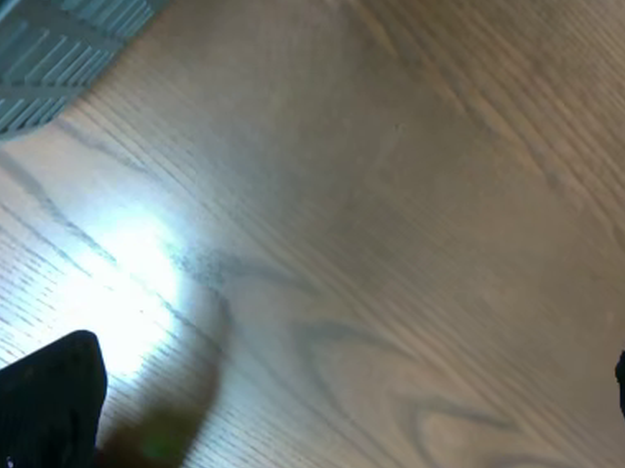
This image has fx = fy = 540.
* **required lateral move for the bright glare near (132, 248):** Left
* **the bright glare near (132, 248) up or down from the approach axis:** Down
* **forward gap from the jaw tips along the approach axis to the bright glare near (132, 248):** 25 centimetres
